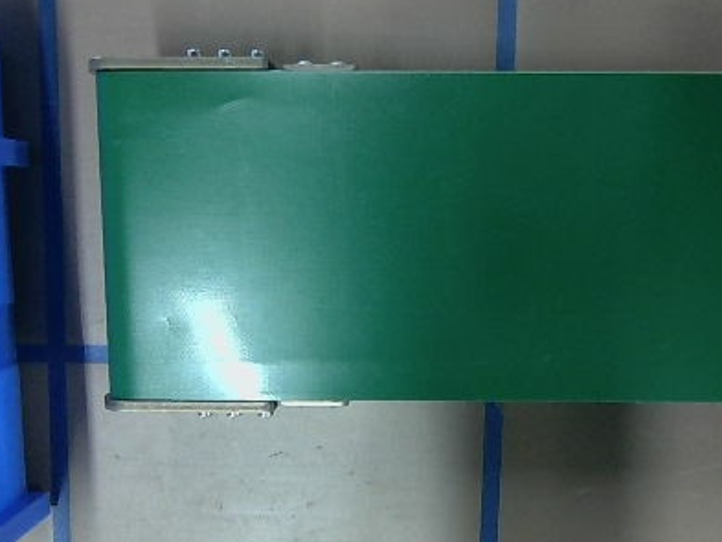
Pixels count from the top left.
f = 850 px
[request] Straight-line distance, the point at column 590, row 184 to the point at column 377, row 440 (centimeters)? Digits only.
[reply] 18.5
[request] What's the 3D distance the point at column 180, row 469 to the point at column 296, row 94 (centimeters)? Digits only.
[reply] 22.1
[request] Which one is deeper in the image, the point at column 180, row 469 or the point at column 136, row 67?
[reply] point at column 180, row 469
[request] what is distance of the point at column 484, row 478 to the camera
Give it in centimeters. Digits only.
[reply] 46.6
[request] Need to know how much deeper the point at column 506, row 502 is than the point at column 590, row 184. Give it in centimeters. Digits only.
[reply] 8.3
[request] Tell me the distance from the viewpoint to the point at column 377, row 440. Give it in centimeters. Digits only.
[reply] 46.9
